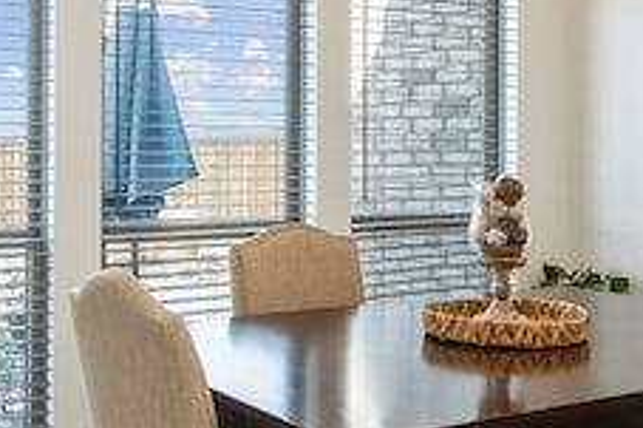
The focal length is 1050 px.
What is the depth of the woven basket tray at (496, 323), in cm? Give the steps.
Opposite edges: (422, 323), (590, 323)
True size ≈ 35.2 cm
Size in pixels = 590 - 422 = 168 px
Distance = focal length × true size / size in pixels = 1050 × 35.2 / 168 = 220.0 cm
